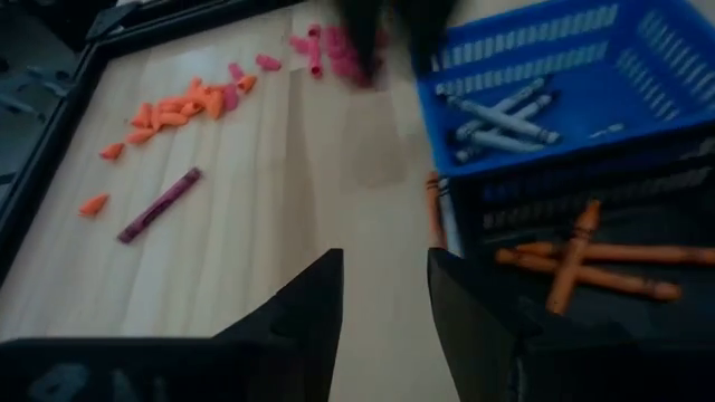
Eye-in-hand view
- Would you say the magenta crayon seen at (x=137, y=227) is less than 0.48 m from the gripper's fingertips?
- Yep.
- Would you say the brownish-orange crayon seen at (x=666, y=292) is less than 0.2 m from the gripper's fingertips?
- Yep.
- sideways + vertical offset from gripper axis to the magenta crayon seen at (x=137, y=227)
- 0.187 m left and 0.059 m down.
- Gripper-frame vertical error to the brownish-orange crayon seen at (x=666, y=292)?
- 0.043 m down.
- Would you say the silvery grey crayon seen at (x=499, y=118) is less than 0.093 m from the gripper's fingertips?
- Nope.
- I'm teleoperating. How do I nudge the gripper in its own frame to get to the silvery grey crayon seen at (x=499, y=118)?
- 0.080 m right, 0.028 m up and 0.143 m forward.
